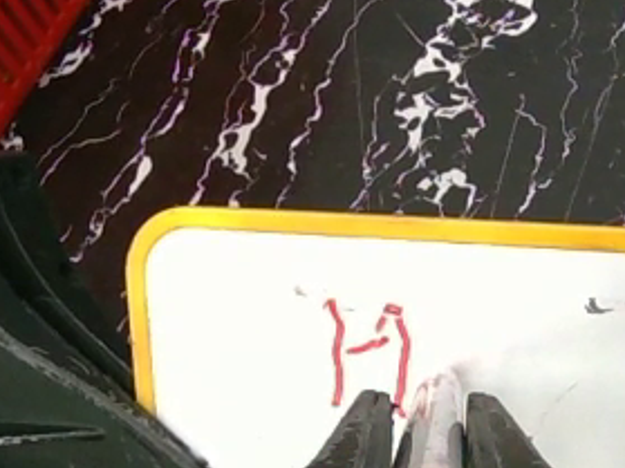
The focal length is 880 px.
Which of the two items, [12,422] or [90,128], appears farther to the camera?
[90,128]

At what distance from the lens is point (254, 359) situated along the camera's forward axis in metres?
0.240

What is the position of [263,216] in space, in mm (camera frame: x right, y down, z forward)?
(-12, -4, 234)

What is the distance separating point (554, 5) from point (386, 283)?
1.022 ft

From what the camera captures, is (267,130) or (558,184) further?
(267,130)

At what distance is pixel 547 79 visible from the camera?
17.70 inches

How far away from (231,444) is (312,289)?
53 mm

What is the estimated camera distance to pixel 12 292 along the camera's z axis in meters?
0.260

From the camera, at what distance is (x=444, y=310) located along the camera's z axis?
0.217 m

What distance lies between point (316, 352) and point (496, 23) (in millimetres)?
308

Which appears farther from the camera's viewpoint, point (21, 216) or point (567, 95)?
point (567, 95)

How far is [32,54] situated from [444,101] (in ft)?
0.885

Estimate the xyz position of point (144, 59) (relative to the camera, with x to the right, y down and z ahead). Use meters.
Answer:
(-0.101, -0.107, 0.572)

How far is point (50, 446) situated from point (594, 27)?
345 millimetres

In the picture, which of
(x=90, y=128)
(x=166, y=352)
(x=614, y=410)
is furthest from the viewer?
(x=90, y=128)

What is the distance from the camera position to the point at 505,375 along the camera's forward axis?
0.697 ft

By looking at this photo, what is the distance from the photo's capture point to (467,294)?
0.214m

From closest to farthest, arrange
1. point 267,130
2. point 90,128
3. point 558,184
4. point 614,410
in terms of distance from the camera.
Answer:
1. point 614,410
2. point 558,184
3. point 267,130
4. point 90,128

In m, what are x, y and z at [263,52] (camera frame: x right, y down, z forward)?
(-0.027, -0.106, 0.537)

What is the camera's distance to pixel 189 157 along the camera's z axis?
0.508 meters

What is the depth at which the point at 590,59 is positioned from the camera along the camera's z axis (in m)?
0.446

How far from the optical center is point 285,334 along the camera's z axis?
0.772 ft

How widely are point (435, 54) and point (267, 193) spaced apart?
0.394 ft
